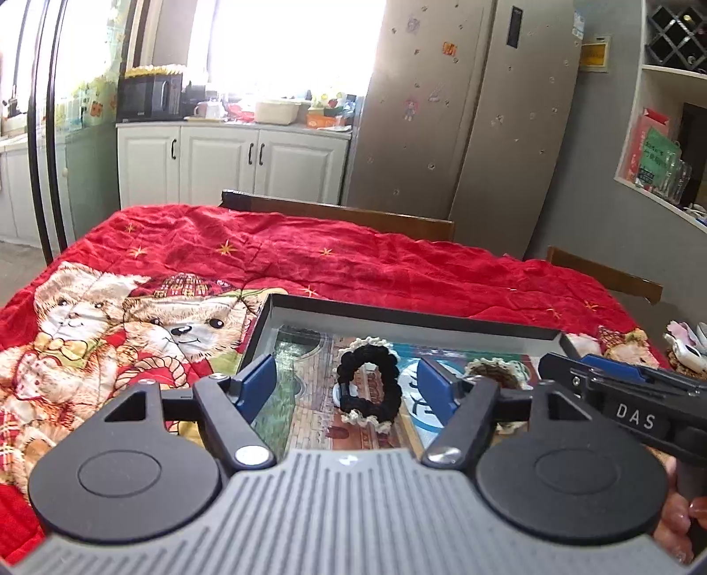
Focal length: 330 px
The estimated depth of the black scrunchie near (369, 385) from the camera is 26 cm.
From the lens, the tray near (399, 319) is about 30 cm away.
Between the surface at (151, 183) and the surface at (571, 108), the one that comes first in depth is the surface at (571, 108).
Between the surface at (178, 141) and the surface at (560, 375), the one that lies farther from the camera is the surface at (178, 141).
The real-world distance between the tray near (399, 319) and the black scrunchie near (369, 385) is approximately 7 cm.
The camera sees the surface at (125, 96) at a depth of 133 cm.
Of the surface at (144, 185) and the surface at (564, 36), the camera is closer to the surface at (564, 36).
A string stretched from the surface at (560, 375) to the surface at (564, 36) would measure 158 cm.
